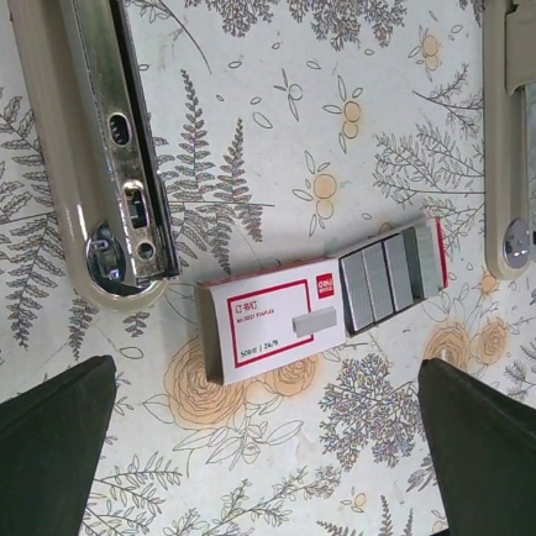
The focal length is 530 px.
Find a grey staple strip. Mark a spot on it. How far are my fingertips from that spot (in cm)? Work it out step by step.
Where the fingertips would meet: pixel (267, 369), depth ≈ 14.9 cm
Grey staple strip: pixel (372, 252), depth ≈ 24.5 cm
Ahead = object depth - fingertip depth = 24.5 - 14.9 = 9.6 cm
Right of the fingertips ≈ 4.7 cm
Down from the fingertips ≈ -4.2 cm
Total distance = √(ahead² + right² + down²) = √(9.6² + 4.7² + (-4.2)²) = 11.5 cm
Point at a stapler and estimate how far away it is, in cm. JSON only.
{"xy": [525, 182], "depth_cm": 29.2}
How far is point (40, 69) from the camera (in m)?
0.17
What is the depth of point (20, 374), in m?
0.18
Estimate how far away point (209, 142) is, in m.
0.20
